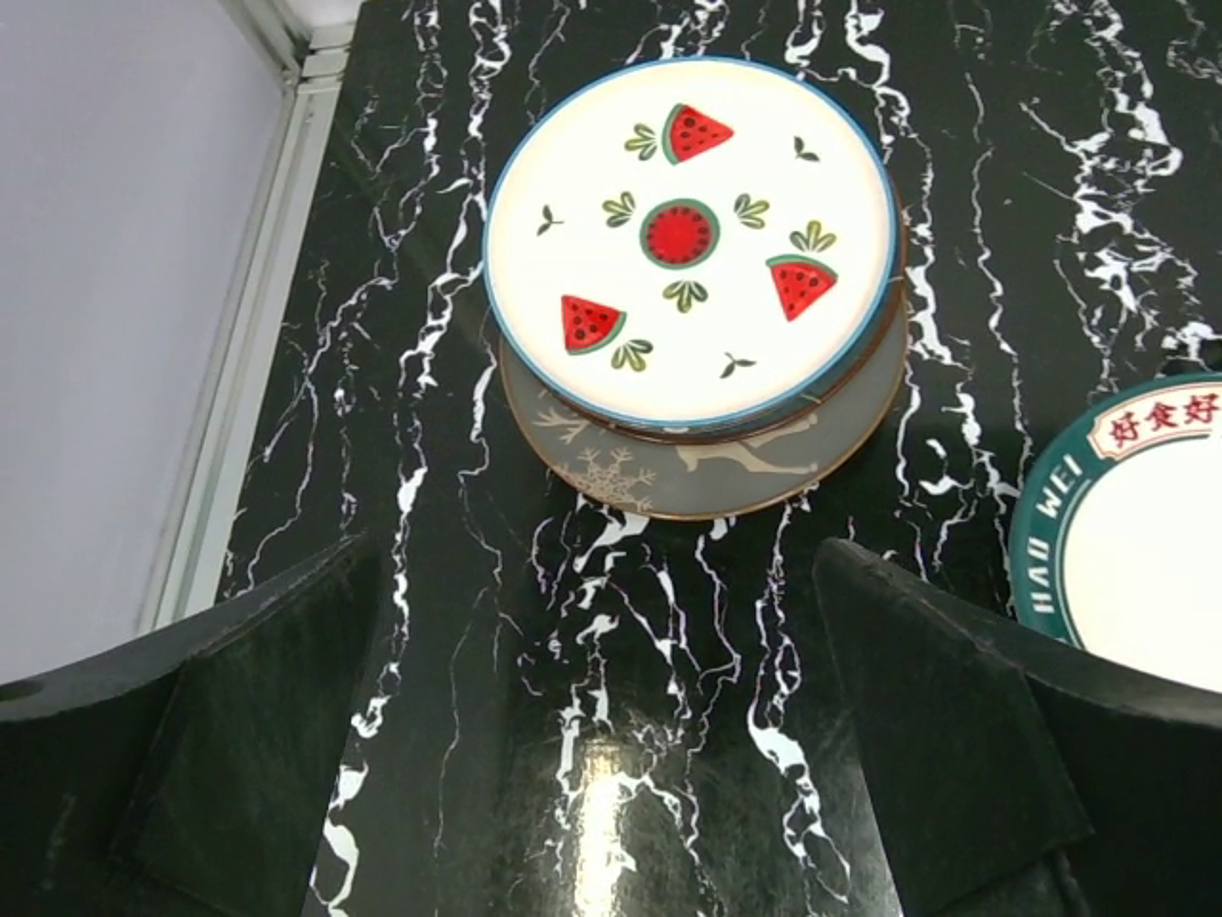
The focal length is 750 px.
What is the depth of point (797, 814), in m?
0.335
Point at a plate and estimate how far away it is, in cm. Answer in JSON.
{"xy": [694, 234], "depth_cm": 38.4}
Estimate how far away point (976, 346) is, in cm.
39.3
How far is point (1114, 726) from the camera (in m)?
0.064
